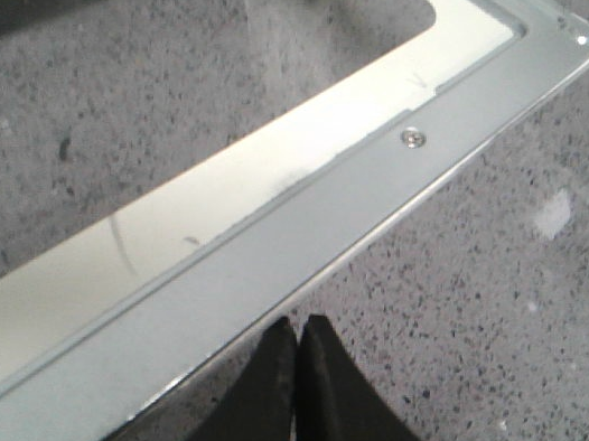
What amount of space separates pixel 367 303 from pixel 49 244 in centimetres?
10.7

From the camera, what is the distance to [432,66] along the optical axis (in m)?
0.197

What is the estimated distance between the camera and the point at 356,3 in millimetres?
251

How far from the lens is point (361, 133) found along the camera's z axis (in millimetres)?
175

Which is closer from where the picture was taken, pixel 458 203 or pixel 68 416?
pixel 68 416

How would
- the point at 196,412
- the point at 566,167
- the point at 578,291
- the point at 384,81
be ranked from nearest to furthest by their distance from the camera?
1. the point at 196,412
2. the point at 384,81
3. the point at 578,291
4. the point at 566,167

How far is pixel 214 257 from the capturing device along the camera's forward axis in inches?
5.65

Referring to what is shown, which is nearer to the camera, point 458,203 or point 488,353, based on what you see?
point 488,353

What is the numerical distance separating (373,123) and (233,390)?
0.115m

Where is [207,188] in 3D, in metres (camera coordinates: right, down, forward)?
(-0.026, -0.009, 0.162)

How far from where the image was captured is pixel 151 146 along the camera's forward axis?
198 millimetres

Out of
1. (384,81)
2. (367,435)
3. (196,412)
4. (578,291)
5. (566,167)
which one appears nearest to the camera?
(367,435)

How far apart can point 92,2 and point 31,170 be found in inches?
2.99

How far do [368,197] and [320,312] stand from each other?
0.053 m

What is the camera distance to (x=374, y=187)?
159 mm

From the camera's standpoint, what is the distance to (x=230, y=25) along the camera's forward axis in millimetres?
228

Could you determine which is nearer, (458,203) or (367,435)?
(367,435)

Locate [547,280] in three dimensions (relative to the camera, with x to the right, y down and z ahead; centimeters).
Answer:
(10.0, 2.4, 22.1)

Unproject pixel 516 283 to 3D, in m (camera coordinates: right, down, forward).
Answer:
(0.086, 0.024, 0.216)

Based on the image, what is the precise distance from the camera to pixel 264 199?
0.157 metres

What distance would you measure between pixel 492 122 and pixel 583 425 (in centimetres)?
11.4

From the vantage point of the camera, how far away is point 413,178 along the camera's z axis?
0.161 m
